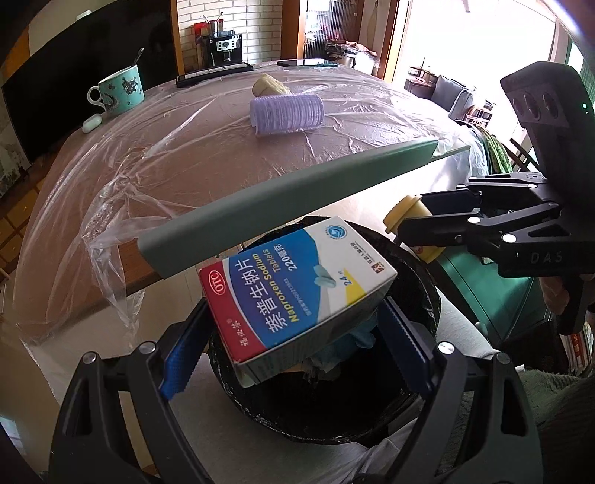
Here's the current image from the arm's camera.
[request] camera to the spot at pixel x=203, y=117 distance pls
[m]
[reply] Roughly 0.234m.
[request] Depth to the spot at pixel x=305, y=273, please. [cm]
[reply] Close to 9.2cm.
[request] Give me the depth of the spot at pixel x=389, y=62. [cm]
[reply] Around 122.2cm.
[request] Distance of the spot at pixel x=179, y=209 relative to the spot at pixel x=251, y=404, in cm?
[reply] Around 17.7cm.
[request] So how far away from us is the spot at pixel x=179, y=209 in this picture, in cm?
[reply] 14.9cm, roughly.
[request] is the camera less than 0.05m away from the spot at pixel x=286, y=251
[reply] No.
